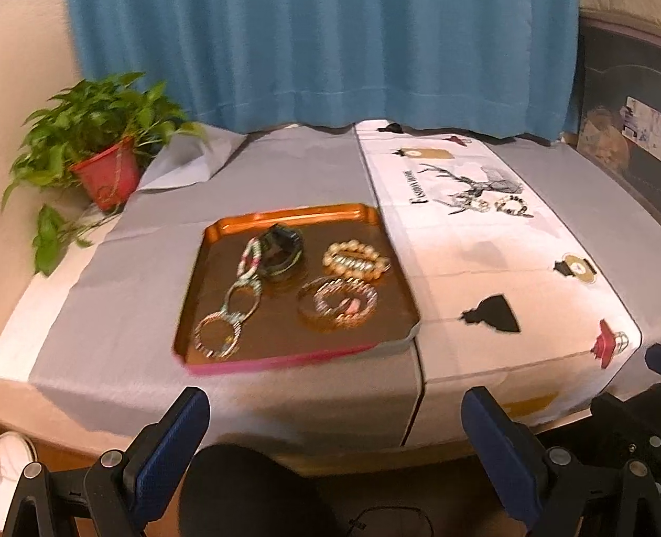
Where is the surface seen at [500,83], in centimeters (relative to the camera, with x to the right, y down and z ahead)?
(39.2, -44.6, 59.3)

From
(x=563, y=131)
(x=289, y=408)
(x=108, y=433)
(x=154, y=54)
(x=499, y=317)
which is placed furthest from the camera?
(x=563, y=131)

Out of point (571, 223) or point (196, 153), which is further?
point (196, 153)

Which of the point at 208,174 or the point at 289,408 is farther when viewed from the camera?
the point at 208,174

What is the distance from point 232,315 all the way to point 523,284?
0.348 metres

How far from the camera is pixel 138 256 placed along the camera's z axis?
0.448 metres

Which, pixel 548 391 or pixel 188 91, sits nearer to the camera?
pixel 548 391

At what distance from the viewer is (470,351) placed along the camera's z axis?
286 mm

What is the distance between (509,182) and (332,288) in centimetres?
44.3

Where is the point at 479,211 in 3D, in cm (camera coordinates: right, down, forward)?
(23.5, -9.5, 47.0)

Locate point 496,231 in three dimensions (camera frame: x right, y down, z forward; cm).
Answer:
(24.3, -5.8, 42.9)

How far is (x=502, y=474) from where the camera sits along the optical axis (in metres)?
0.068

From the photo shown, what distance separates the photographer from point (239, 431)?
29.8 cm

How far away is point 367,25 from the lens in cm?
59.6

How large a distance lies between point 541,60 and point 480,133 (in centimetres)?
29.2

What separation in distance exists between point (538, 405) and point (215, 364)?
1.240 ft

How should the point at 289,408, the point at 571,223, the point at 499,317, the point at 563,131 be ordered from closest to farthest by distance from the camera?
the point at 289,408, the point at 499,317, the point at 571,223, the point at 563,131

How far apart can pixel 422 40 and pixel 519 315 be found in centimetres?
61.1

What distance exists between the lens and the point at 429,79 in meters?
0.624

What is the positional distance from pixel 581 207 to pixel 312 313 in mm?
558

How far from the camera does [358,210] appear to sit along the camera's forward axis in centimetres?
47.0

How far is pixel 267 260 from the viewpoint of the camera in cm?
38.1

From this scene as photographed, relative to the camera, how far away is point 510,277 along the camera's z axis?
356 millimetres
